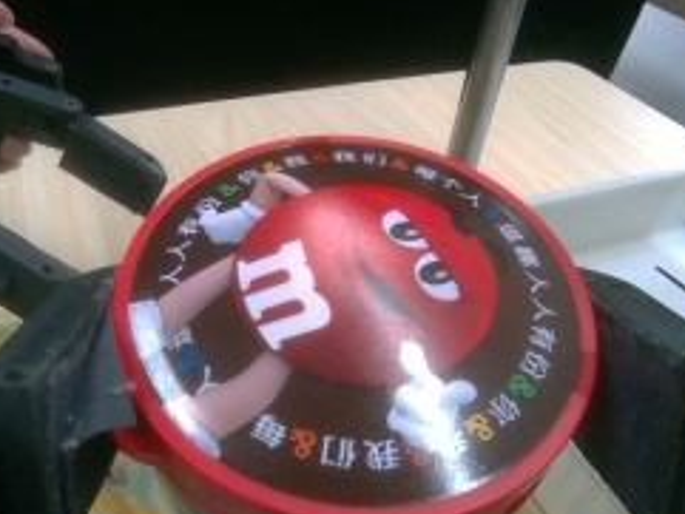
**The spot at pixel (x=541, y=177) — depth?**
About 42.3 centimetres from the camera.

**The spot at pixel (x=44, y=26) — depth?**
About 79.9 centimetres from the camera.

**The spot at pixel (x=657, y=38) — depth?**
About 225.9 centimetres from the camera.

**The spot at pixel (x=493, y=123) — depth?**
About 47.4 centimetres from the camera.

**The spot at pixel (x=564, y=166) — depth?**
About 43.7 centimetres from the camera.

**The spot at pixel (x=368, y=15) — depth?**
About 109.7 centimetres from the camera.

